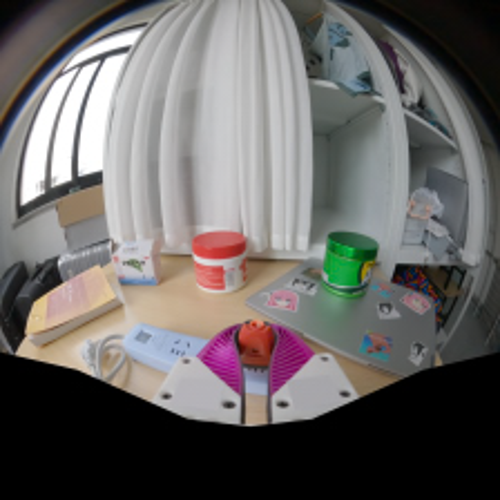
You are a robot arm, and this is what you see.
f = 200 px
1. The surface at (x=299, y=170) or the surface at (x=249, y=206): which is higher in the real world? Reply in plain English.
The surface at (x=299, y=170) is higher.
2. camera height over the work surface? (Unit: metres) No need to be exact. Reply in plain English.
The camera is at 0.20 metres.
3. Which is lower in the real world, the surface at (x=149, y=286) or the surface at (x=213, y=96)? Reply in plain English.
The surface at (x=149, y=286) is lower.
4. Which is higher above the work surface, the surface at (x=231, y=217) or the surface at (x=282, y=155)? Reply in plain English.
It's the surface at (x=282, y=155).
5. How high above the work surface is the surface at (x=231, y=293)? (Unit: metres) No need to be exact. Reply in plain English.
It's 0.00 metres up.
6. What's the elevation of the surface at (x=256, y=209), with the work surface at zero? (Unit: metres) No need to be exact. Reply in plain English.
Its height is 0.13 metres.
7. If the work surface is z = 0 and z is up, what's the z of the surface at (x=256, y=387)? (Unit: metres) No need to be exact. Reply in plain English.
Its height is 0.02 metres.
